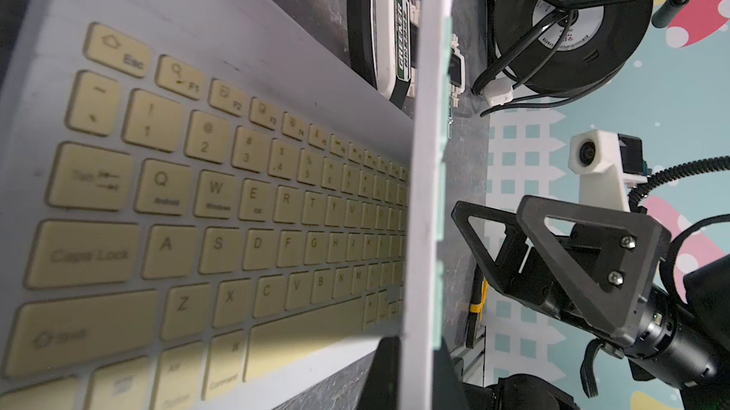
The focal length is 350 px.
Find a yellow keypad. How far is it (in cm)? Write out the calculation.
Position in the image: (93, 105)
Endpoints: (87, 132), (102, 76)
Size in the image = √((102 - 87)² + (132 - 76)²) = 58 px
Actual size ≈ 1.3 cm
Depth = focal length × actual size / size in the image = 350 × 1.3 / 58 = 7.8 cm
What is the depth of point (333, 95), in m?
0.176
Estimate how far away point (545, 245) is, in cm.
19.9
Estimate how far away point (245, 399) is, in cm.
12.9
